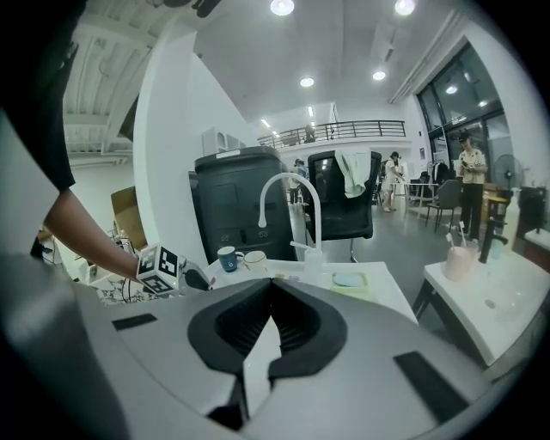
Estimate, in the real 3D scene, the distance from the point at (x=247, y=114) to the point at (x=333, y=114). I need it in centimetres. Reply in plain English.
Roughly 381.3 cm.
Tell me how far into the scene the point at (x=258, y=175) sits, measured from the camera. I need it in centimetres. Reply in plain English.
Roughly 68.8 cm from the viewpoint.
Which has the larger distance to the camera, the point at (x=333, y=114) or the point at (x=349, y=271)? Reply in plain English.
The point at (x=333, y=114) is deeper.
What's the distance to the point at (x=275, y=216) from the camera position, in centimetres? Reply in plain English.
Approximately 73.4 cm.
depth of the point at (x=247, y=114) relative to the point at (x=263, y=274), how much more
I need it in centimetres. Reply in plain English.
That's about 429.6 cm.
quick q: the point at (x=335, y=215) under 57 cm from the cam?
no
